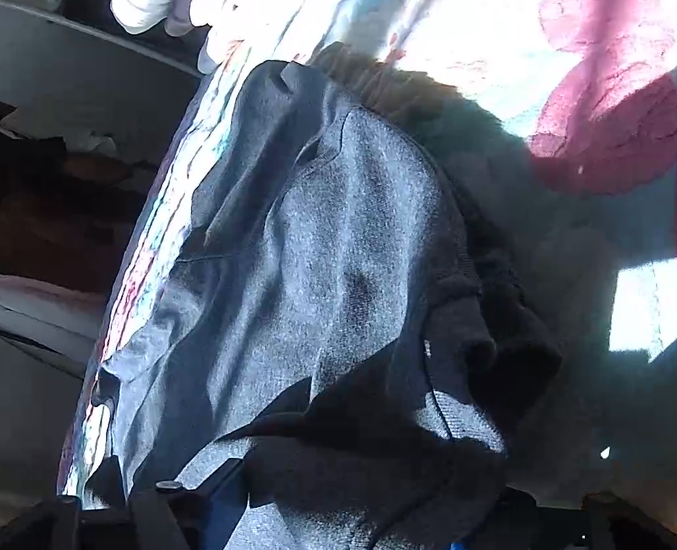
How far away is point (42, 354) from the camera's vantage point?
3.857 ft

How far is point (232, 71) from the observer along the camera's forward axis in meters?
0.608

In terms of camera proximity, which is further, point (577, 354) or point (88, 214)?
point (88, 214)

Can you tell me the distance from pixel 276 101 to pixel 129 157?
0.964 m

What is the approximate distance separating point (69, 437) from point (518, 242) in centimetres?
95.9

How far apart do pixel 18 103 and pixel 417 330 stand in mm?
1276

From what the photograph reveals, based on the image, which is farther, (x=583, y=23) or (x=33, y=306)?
(x=33, y=306)

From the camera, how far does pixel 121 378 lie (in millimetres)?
407

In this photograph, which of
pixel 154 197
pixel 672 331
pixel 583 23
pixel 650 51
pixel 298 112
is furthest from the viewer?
pixel 154 197

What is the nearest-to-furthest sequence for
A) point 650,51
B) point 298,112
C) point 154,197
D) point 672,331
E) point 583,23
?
point 672,331 → point 650,51 → point 583,23 → point 298,112 → point 154,197

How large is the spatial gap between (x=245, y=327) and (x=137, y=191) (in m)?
0.985

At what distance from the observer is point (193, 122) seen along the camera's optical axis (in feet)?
2.281

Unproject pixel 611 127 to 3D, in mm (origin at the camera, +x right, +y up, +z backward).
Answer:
(80, 47, -125)

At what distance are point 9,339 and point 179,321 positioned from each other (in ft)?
3.679

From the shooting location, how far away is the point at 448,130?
0.186 metres

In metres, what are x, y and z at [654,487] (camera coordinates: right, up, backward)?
(0.071, -0.044, -0.084)

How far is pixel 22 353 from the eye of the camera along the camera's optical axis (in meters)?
1.154

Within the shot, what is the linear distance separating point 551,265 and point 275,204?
0.468 ft

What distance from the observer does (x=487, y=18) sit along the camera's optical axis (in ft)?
0.629

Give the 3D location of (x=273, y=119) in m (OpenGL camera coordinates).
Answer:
(-0.040, 0.100, -0.300)

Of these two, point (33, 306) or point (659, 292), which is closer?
point (659, 292)

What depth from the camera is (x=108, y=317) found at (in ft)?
2.491

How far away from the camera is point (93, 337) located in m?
1.048
